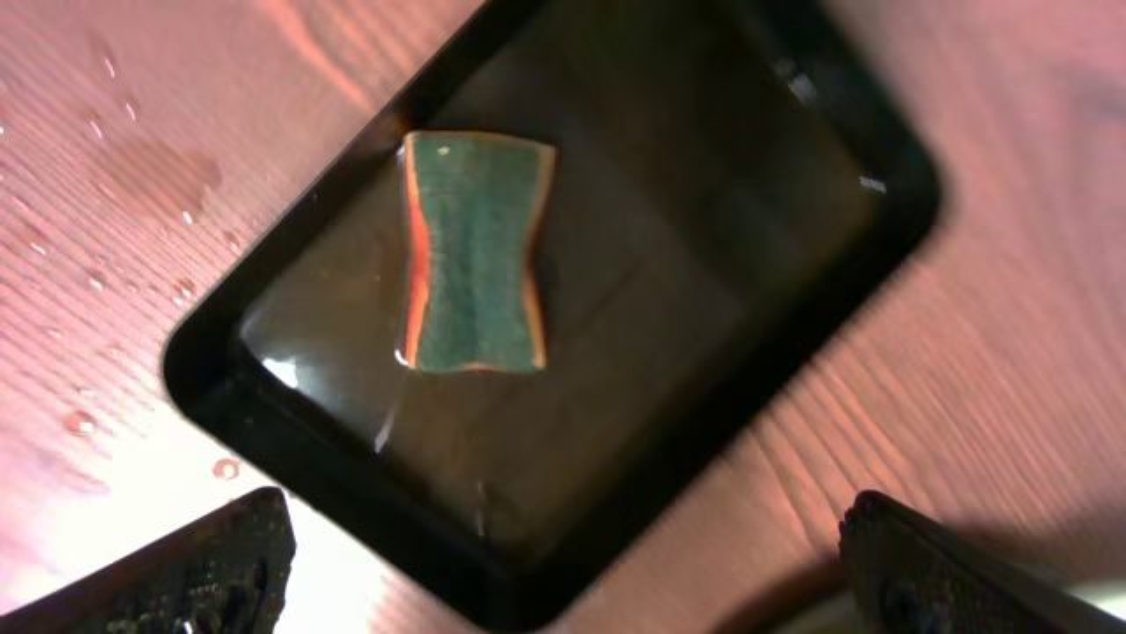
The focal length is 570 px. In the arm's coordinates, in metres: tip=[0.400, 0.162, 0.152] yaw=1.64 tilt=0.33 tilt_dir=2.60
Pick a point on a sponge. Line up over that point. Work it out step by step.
Sponge: at (475, 252)
Going straight down, the gripper lands at: (498, 341)
Error right in the picture ≈ -0.008 m
Error up in the picture ≈ 0.034 m
Picture right, in the arm's axes = (cos(yaw), sin(yaw)) = (cos(1.64), sin(1.64)) = (-0.069, 0.998)
Picture up, in the arm's axes = (-sin(yaw), cos(yaw)) = (-0.998, -0.069)
Move = error right · picture right + error up · picture up = -0.008 · (-0.069, 0.998) + 0.034 · (-0.998, -0.069) = (-0.033, -0.010) m
New position = tip + move = (0.400, 0.162) + (-0.033, -0.010) = (0.367, 0.152) m
Distance to move = √((-0.033)² + (-0.010)²) = 0.034 m
Lined up already (within 0.02 m)? 0.034 ≥ 0.02, so no
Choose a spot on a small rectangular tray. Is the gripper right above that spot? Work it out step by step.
Small rectangular tray: at (773, 335)
Going straight down, the gripper lands at: (498, 341)
Error right in the picture ≈ 0.132 m
Error up in the picture ≈ -0.007 m
Picture right, in the arm's axes = (cos(yaw), sin(yaw)) = (cos(1.64), sin(1.64)) = (-0.069, 0.998)
Picture up, in the arm's axes = (-sin(yaw), cos(yaw)) = (-0.998, -0.069)
Move = error right · picture right + error up · picture up = 0.132 · (-0.069, 0.998) + (-0.007) · (-0.998, -0.069) = (-0.002, 0.132) m
New position = tip + move = (0.400, 0.162) + (-0.002, 0.132) = (0.398, 0.294) m
Distance to move = √((-0.002)² + 0.132²) = 0.132 m
Lined up (within 0.02 m)? 0.132 ≥ 0.02, so no
